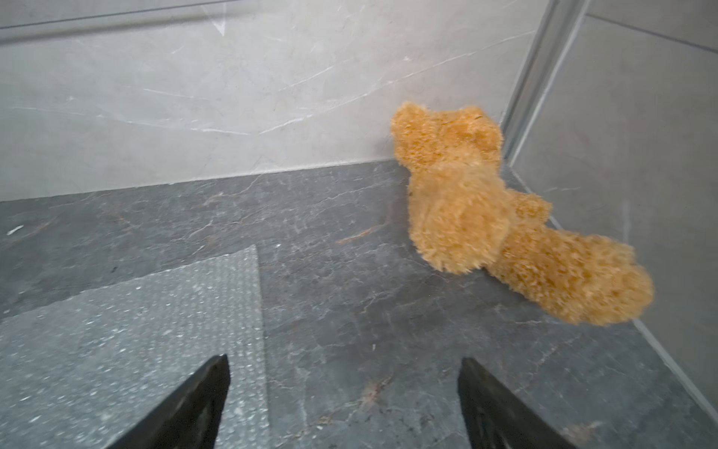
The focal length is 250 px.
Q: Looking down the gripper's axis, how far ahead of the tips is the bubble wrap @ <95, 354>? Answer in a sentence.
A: Along the tool axis, the bubble wrap @ <95, 354> sits beyond the tool tip by 11.5cm.
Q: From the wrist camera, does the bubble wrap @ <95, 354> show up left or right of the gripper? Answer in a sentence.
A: Relative to the gripper, the bubble wrap @ <95, 354> is on the left.
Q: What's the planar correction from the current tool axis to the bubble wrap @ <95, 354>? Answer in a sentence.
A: To line the gripper up with the bubble wrap @ <95, 354> in its own frame, it should move 26.6cm to the left and 14.5cm down.
